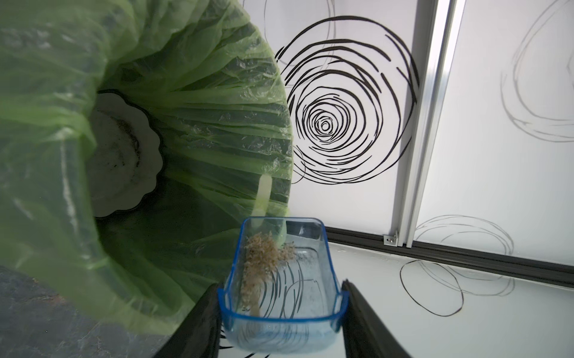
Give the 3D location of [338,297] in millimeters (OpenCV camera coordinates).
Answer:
(23, 45, 80)

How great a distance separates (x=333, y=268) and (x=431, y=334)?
436mm

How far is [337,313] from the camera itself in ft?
0.246

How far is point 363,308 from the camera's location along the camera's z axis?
0.071 meters

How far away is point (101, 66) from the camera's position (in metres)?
0.068

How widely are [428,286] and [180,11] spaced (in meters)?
0.602

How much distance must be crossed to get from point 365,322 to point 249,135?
20.2 cm

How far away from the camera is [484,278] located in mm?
442

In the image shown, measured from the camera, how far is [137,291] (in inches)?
3.39

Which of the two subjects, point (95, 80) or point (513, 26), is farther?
point (513, 26)

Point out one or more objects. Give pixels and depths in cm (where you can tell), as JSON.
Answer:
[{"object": "shavings", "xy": [264, 257]}, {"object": "white scalloped dish", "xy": [120, 154], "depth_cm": 27.5}, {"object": "clear blue tray", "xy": [279, 328]}]

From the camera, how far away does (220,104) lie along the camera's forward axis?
217 mm

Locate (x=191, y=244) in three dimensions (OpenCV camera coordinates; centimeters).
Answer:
(-9.3, 6.4, 20.7)

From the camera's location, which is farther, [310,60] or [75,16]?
[310,60]

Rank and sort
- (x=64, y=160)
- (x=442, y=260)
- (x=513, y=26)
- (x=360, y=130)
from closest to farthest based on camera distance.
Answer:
1. (x=64, y=160)
2. (x=513, y=26)
3. (x=360, y=130)
4. (x=442, y=260)

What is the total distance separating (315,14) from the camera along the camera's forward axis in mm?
333

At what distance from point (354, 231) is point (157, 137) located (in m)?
0.513

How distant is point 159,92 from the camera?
212 mm
